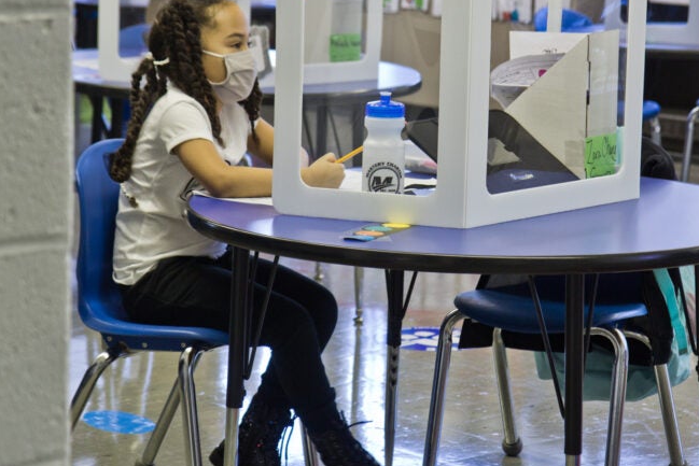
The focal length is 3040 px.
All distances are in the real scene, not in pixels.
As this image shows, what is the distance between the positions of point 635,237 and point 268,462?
1.18 m

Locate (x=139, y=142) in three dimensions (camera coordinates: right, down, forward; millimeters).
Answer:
(-411, -177, 5943)

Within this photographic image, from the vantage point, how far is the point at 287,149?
5.43 metres

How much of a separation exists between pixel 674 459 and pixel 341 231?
1608 millimetres

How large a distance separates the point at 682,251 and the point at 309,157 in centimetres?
88

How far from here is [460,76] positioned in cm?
509

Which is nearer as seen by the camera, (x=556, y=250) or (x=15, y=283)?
(x=15, y=283)

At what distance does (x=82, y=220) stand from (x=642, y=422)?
1920 millimetres

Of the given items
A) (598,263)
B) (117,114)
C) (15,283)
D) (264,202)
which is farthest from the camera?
(117,114)

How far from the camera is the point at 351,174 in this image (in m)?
5.55

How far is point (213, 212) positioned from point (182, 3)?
82cm

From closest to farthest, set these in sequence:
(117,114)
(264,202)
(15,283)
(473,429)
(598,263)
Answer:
(15,283) < (598,263) < (264,202) < (473,429) < (117,114)

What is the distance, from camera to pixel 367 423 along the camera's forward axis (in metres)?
7.25

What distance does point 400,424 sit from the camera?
23.7 ft

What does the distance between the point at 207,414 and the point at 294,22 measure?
2.09 metres

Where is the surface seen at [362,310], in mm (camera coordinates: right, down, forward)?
(40, 240, 9398)

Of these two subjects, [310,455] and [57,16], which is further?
[310,455]

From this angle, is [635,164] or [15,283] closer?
[15,283]

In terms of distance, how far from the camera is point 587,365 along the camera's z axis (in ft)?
19.9

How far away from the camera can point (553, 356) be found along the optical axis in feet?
19.5

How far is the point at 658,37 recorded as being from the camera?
38.6 ft

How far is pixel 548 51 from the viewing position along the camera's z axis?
17.6 ft

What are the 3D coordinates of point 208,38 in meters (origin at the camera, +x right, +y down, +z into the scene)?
(-0.28, -0.39, 6.05)
